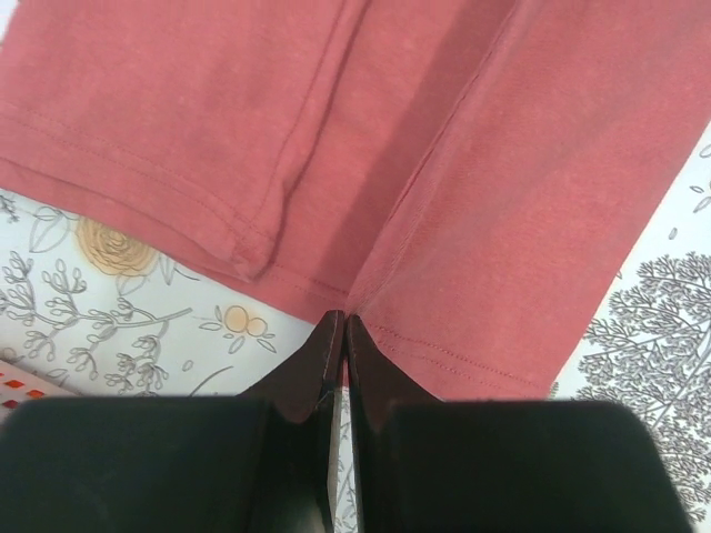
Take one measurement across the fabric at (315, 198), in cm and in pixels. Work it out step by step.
Actual span ≈ 25.7 cm
Edge pixels: (36, 198), (660, 198)
Apparent span = 660 − 36 = 624 px
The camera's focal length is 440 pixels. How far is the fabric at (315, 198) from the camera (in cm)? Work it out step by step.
Depth = focal length × actual span ÷ apparent span = 440 × 25.7 ÷ 624 = 18.1 cm
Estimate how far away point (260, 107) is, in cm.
17.6
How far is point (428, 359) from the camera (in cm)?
18.5
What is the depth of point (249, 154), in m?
0.18
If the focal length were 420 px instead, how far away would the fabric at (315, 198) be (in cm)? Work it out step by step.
Depth = focal length × actual span ÷ apparent span = 420 × 25.7 ÷ 624 = 17.3 cm
